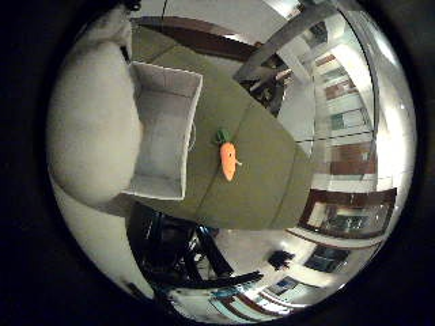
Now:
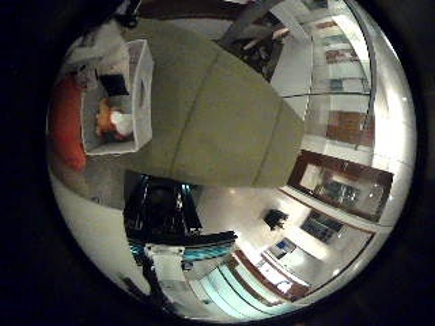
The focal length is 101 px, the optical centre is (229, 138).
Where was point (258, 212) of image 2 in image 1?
[263, 255]
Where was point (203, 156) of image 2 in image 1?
[230, 201]
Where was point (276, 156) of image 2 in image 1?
[291, 198]
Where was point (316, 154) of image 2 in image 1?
[321, 192]
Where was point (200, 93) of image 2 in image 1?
[234, 138]
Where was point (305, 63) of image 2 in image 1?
[307, 103]
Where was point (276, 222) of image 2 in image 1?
[282, 262]
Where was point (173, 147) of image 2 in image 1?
[202, 190]
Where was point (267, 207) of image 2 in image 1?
[272, 249]
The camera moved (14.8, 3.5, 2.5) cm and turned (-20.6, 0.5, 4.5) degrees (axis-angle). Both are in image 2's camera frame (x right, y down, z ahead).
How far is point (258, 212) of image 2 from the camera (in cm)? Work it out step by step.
Match in image 1: (263, 255)
Lens distortion: too large to triangulate
Depth ≈ 160.1 cm
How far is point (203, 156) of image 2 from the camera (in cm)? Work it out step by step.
Match in image 1: (230, 201)
Lens distortion: too large to triangulate
Depth ≈ 49.6 cm
